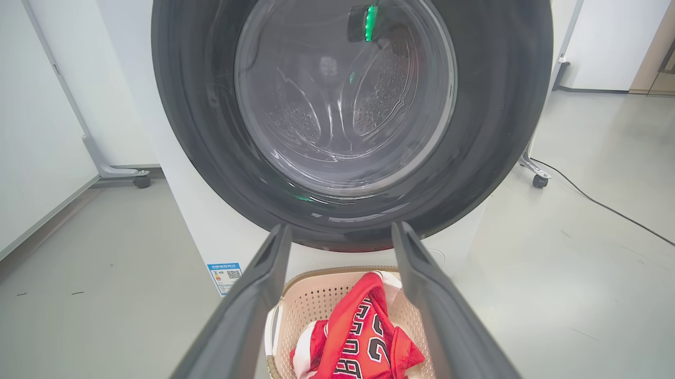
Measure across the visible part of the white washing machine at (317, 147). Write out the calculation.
Actual size ~ 52.5 cm
Endpoints: (154, 147), (524, 147)
Apparent size = 524 - 154 = 370 px
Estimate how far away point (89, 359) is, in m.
0.40
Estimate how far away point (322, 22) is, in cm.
33.0
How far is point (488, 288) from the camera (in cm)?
67.8
